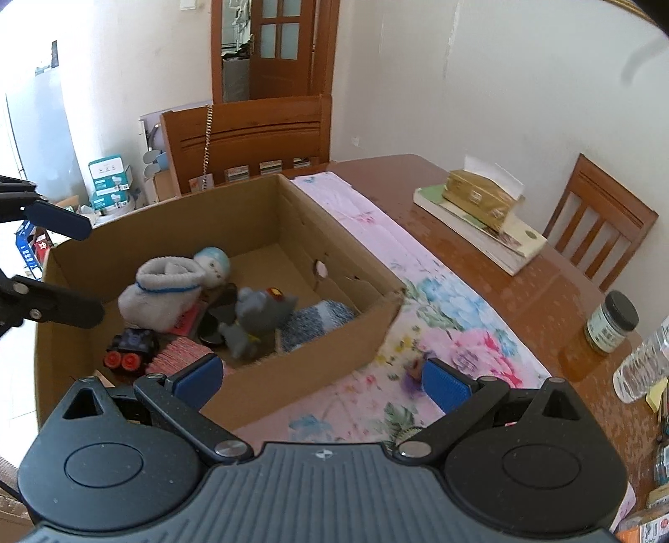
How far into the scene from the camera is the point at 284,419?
0.260 metres

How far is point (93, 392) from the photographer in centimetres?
7.0

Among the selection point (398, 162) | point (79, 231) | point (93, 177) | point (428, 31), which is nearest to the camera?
point (79, 231)

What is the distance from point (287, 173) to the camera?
1.930 feet

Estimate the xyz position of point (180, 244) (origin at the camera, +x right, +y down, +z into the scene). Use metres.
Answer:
(-0.169, -0.050, 0.337)

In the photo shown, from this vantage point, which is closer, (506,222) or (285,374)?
(285,374)

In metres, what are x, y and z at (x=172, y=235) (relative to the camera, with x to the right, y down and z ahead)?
(-0.173, -0.058, 0.323)

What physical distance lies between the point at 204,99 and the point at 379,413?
1821 mm

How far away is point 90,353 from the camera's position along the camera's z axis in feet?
0.882

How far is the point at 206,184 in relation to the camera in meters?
0.627

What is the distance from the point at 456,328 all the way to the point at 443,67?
1.415 meters

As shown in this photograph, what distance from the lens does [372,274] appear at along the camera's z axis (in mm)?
266

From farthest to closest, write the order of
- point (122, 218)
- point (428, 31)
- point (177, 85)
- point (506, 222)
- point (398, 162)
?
point (177, 85) > point (428, 31) > point (398, 162) > point (506, 222) > point (122, 218)

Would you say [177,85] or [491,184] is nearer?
[491,184]

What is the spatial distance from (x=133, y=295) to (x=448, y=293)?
37.0 cm

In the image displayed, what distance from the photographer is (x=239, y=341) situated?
0.278m

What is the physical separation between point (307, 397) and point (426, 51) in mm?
1642

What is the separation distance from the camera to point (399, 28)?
1204 millimetres

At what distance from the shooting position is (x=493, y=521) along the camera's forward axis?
32mm

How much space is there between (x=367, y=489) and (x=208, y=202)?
1.103ft

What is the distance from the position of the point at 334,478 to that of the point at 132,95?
6.101 ft

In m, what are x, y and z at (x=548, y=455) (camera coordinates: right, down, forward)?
(0.045, 0.033, 0.043)

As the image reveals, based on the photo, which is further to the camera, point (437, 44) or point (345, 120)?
point (345, 120)
